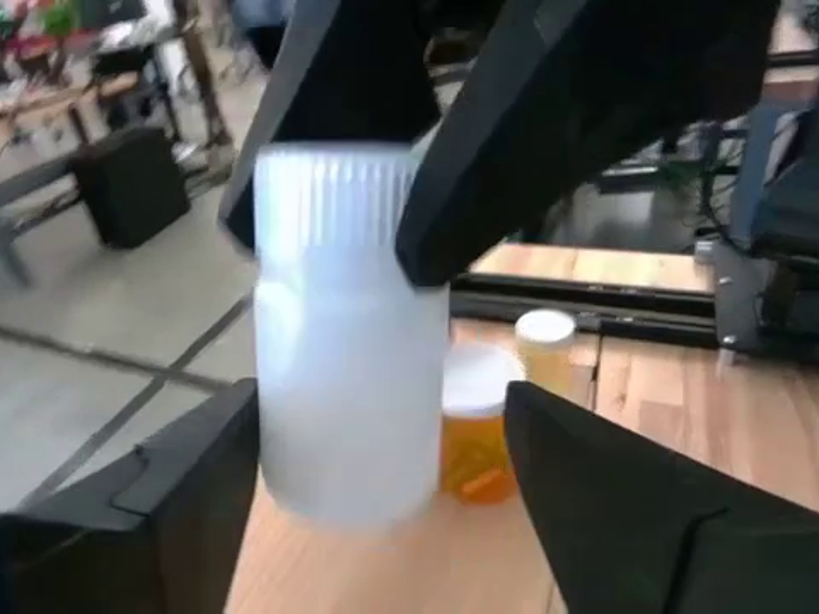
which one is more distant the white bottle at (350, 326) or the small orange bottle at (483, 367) The small orange bottle is deeper.
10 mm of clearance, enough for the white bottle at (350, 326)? no
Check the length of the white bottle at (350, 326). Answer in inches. About 2.5 in.
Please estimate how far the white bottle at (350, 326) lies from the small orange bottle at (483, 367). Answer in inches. About 6.7 in, straight-line.
